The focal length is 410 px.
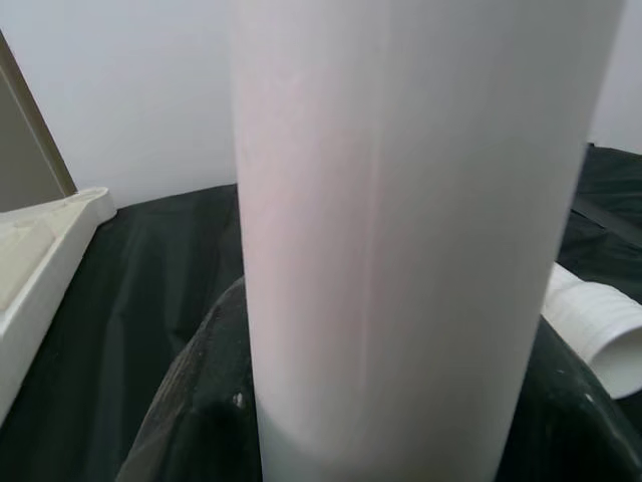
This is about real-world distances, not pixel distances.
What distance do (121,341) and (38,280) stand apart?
4.76 inches

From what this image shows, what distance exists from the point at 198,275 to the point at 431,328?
0.303 m

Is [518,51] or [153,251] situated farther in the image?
[153,251]

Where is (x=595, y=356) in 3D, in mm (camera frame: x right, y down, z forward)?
(125, 56, 183)

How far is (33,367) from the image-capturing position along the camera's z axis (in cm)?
25.2

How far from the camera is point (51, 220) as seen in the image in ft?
1.451

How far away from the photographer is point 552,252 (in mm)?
58

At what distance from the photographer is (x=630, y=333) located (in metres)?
0.180

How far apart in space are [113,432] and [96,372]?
2.16 inches

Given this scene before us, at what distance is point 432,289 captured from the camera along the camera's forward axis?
53 millimetres

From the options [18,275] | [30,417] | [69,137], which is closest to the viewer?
[30,417]

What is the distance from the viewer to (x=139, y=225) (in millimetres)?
449

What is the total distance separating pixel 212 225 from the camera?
425mm

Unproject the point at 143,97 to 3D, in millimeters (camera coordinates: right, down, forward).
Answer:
(-241, -187, 550)

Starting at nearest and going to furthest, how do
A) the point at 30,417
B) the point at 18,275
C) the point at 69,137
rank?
the point at 30,417 → the point at 18,275 → the point at 69,137

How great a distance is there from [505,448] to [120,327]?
10.80 inches

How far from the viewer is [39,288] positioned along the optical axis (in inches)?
12.61

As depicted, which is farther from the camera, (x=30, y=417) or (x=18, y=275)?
(x=18, y=275)

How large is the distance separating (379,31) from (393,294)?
0.103ft

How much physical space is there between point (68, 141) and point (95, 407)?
18.84 inches

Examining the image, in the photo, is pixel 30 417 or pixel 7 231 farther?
pixel 7 231

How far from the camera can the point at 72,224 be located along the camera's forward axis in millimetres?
425

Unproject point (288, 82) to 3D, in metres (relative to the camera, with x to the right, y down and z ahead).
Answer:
(-0.004, -0.018, 0.048)
